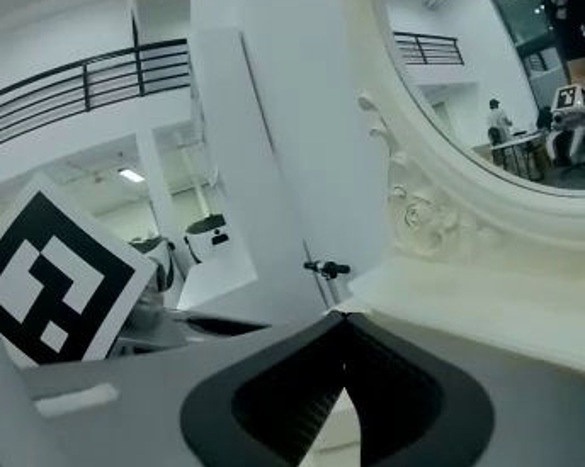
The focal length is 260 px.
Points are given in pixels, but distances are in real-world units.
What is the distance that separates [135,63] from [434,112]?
424.2 cm

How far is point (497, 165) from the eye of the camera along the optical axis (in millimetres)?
255

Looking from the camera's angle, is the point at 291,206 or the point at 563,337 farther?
the point at 291,206

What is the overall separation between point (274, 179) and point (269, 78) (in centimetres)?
41.2

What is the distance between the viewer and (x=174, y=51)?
3.101 meters

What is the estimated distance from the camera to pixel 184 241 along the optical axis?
3006mm

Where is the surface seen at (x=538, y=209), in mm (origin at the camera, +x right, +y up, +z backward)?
(255, 15, -194)

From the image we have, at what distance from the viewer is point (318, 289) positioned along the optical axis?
3.905 ft

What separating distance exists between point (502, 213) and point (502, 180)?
0.043m

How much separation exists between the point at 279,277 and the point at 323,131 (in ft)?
2.269

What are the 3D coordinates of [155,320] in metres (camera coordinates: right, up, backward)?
(-0.069, -0.044, -0.127)

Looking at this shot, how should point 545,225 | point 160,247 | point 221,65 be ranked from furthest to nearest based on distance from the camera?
1. point 160,247
2. point 221,65
3. point 545,225

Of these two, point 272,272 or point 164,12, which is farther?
point 164,12

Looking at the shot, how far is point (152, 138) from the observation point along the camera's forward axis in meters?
2.993

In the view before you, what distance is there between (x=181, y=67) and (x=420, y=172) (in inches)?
157.79

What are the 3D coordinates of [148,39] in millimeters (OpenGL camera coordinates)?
(-2378, 2807, -3170)

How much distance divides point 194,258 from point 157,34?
3.466 meters

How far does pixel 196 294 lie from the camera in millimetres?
1213

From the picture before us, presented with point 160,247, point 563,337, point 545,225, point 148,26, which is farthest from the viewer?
point 148,26

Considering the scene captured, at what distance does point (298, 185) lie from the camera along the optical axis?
95.8 centimetres

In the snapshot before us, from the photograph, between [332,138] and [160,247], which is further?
[160,247]

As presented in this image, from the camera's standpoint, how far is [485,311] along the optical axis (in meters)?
0.237

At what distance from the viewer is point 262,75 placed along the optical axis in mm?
932
